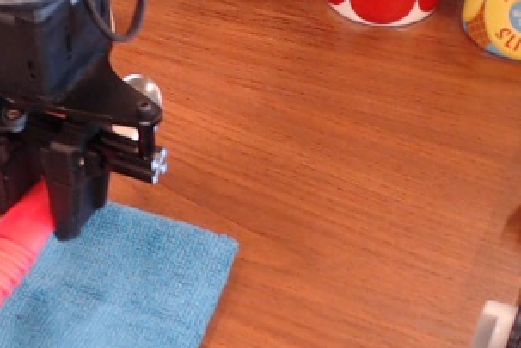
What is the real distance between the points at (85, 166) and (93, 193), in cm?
3.6
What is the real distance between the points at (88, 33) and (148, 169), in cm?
5.3
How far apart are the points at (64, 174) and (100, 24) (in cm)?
5.6
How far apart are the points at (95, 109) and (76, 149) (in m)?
0.017
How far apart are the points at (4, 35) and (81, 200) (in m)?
0.069
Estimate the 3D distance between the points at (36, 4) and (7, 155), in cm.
8.1
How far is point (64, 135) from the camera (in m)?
0.375
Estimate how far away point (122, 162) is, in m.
0.374
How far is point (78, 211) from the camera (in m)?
0.390
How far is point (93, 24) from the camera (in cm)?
37.4
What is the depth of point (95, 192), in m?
0.411
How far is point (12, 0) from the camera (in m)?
0.333
